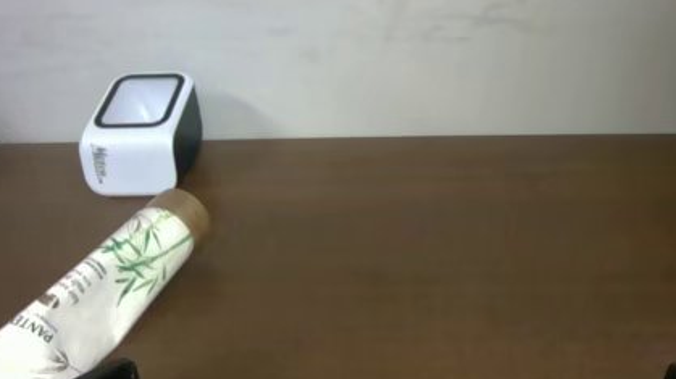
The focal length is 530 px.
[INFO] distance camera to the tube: 0.29 m
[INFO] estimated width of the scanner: 0.11 m
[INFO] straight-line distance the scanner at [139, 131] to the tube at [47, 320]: 0.25 m
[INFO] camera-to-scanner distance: 0.49 m
